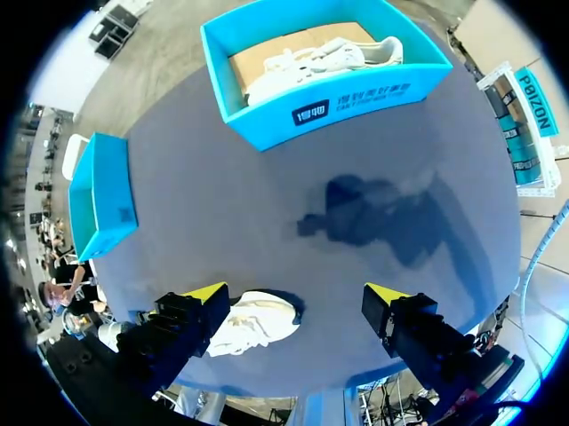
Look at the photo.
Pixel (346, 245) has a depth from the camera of 0.32 meters.
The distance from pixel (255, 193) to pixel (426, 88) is 0.39 meters.
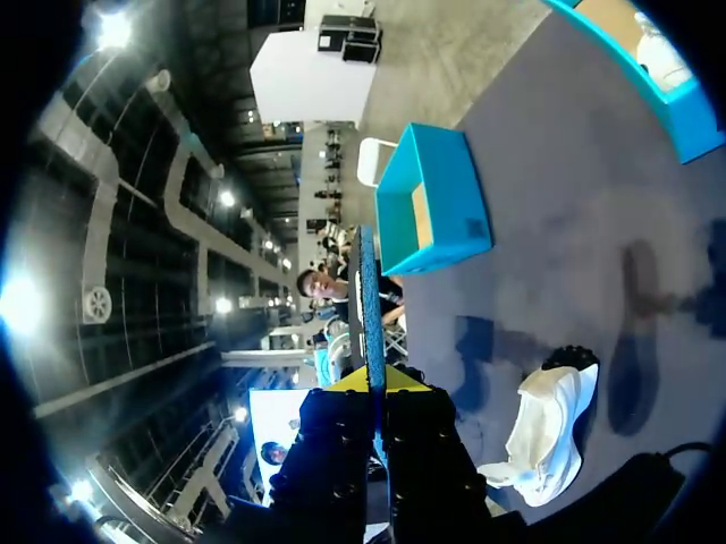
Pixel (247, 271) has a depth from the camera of 6.83 meters.
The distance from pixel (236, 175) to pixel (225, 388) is 6.69 meters.
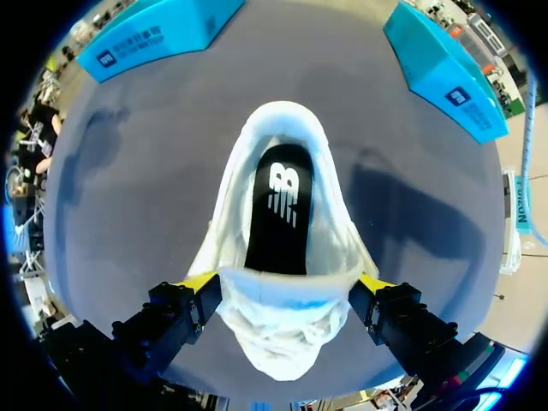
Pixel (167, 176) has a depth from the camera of 0.20 meters.
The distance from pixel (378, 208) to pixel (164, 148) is 0.30 meters.
